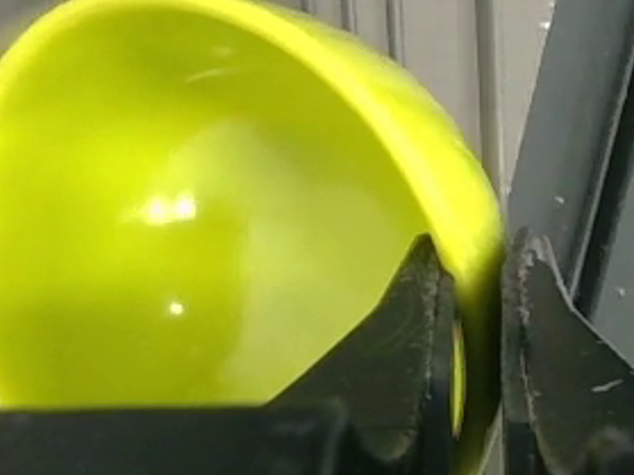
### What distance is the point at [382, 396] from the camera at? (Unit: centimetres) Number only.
8.4

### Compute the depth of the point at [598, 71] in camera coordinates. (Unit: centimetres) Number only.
28.8

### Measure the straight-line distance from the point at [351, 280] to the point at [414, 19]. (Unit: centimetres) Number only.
11.6

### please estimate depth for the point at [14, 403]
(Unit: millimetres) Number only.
177

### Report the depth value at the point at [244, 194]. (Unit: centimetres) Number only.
18.5

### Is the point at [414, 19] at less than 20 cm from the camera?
no

